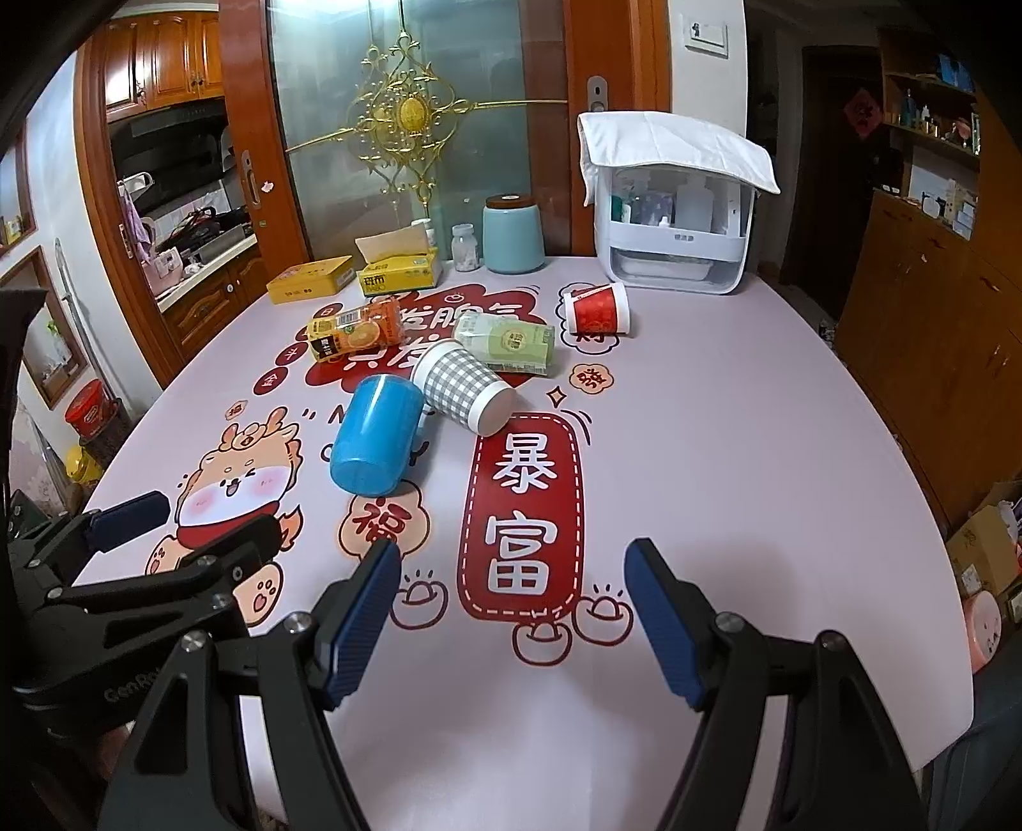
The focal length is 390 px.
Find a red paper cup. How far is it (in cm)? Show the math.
Location: (598, 310)
Opposite edges: (593, 287), (600, 334)
Size in pixels = √((600 − 593)² + (334 − 287)²) = 48 px
Actual size ≈ 6.0 cm
Depth = focal length × actual size / size in pixels = 390 × 6.0 / 48 = 48.8 cm
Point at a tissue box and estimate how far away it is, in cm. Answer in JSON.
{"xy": [402, 272], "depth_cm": 61.2}
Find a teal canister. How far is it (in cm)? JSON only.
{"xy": [512, 232], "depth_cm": 60.5}
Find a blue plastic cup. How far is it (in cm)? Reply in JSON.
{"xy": [374, 440], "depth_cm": 30.8}
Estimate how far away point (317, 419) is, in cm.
41.3
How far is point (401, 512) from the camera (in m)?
0.319
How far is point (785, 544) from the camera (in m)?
0.267
